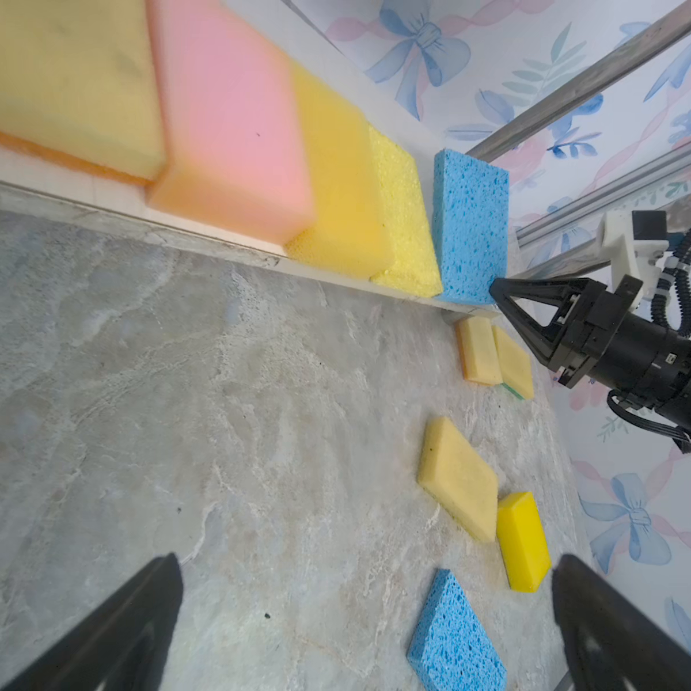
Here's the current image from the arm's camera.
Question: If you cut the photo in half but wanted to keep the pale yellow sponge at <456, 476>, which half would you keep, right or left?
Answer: Right.

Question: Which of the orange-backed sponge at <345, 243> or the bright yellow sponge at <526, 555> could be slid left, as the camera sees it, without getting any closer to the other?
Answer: The orange-backed sponge.

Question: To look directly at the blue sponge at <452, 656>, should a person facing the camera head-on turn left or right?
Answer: Left.

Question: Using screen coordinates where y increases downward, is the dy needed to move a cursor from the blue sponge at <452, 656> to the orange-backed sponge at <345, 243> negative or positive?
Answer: Negative.

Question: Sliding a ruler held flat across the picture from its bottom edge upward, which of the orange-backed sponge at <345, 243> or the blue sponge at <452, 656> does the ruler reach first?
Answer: The blue sponge.

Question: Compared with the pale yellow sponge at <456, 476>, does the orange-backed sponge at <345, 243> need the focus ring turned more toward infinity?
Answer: No.

